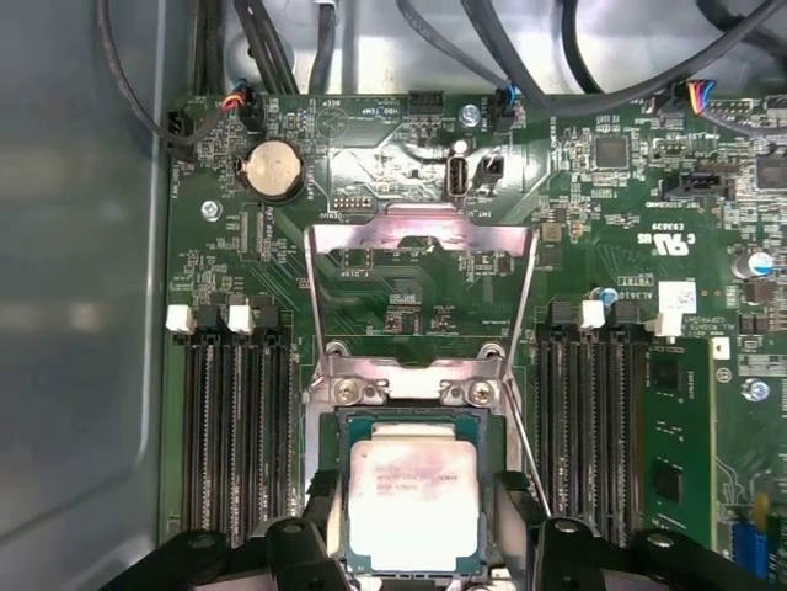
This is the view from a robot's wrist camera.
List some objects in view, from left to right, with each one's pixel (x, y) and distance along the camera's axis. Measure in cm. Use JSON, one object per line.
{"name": "black cable", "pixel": [102, 20], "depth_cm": 13.9}
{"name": "black RAM slot", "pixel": [193, 388], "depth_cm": 17.2}
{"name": "black cable", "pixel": [214, 58], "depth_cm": 19.6}
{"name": "black cable", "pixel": [258, 49], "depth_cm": 19.1}
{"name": "cylindrical capacitor", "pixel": [273, 169], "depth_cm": 17.3}
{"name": "black cable", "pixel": [287, 80], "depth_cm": 19.2}
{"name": "black cable", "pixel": [319, 80], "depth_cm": 19.4}
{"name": "black USB port", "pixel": [456, 180], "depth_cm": 16.6}
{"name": "metal CPU socket bracket", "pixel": [487, 381], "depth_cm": 16.8}
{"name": "black RAM slot", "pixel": [574, 425], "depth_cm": 16.9}
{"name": "black cable", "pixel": [579, 70], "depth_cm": 18.3}
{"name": "black RAM slot", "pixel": [588, 387], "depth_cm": 16.9}
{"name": "cylindrical capacitor", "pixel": [609, 296], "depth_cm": 16.6}
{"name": "black RAM slot", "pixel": [616, 442], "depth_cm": 16.8}
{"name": "green motherboard", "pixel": [651, 360], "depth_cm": 16.0}
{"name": "blue connector", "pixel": [750, 548], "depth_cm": 16.0}
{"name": "black cable", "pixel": [754, 17], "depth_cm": 16.1}
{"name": "cylindrical capacitor", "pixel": [760, 264], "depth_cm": 16.5}

